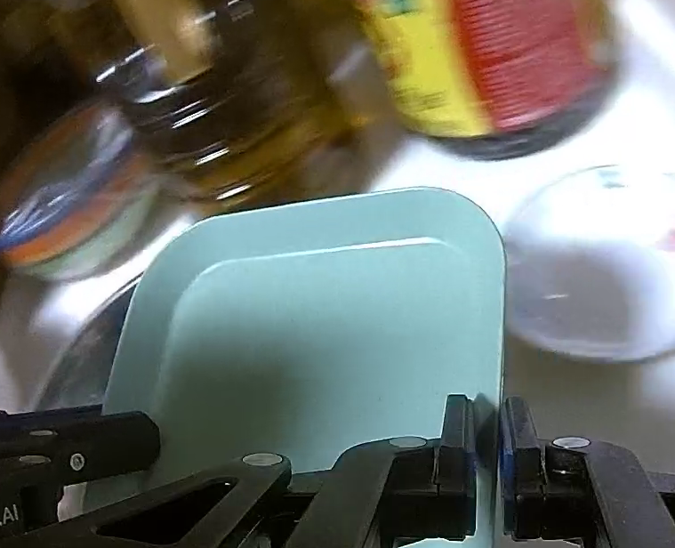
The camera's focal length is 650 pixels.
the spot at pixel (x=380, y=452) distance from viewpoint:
0.10 meters.
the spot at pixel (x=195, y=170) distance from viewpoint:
0.33 meters.
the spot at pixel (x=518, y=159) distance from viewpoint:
0.33 meters.
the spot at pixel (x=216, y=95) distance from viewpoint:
0.30 meters.
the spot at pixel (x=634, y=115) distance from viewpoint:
0.32 meters.
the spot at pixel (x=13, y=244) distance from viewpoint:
0.38 meters.
